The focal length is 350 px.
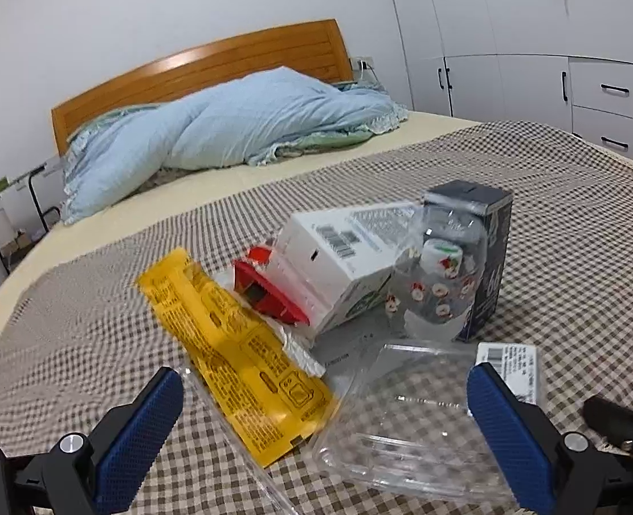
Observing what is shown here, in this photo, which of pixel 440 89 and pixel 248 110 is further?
pixel 440 89

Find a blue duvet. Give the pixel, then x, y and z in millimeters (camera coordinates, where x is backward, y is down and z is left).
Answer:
[237,128], at (-1179, -464, 282)

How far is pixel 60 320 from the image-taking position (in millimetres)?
493

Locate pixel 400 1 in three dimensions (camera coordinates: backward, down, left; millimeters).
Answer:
(-1825, -1695, -537)

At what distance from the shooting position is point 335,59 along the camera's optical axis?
1.911 m

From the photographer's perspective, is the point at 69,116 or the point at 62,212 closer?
the point at 62,212

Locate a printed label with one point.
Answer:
(516, 369)

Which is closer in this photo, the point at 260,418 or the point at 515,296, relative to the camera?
the point at 260,418

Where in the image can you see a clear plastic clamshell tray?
[413, 430]

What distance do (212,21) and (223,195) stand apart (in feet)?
4.935

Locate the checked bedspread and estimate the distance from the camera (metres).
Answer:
[584, 242], 0.380 metres

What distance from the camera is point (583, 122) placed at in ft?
3.402

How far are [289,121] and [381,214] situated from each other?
0.943m

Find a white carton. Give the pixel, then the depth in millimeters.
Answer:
[339, 259], 265 millimeters

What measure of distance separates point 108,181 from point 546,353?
154.4 cm

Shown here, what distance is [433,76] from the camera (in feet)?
6.196

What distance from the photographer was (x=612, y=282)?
296 millimetres

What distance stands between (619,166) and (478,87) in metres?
1.229

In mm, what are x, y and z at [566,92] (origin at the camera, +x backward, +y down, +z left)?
(-1054, -694, -1015)

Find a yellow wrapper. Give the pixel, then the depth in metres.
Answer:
(237, 361), 0.283 metres

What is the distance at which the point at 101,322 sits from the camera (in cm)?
45.5

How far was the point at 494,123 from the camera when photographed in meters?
0.819

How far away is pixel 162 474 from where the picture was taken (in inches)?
8.83
